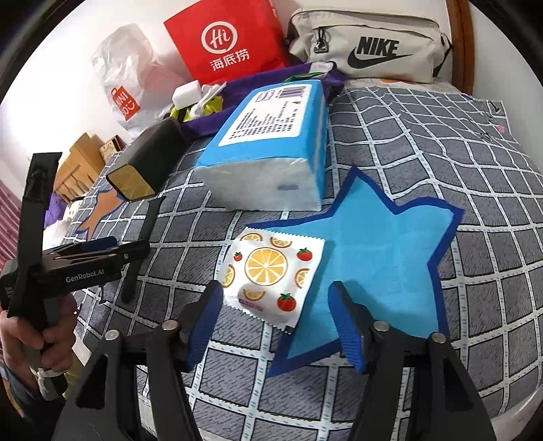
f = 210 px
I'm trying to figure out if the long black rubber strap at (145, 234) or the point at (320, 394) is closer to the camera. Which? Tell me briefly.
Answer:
The point at (320, 394) is closer to the camera.
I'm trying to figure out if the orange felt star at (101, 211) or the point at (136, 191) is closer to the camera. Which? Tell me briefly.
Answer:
The point at (136, 191) is closer to the camera.
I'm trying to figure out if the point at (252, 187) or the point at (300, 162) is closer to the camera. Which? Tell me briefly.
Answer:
The point at (300, 162) is closer to the camera.
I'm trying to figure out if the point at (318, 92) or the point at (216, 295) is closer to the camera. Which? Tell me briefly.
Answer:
The point at (216, 295) is closer to the camera.
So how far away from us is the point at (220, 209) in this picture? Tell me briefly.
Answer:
Roughly 19.1 cm.
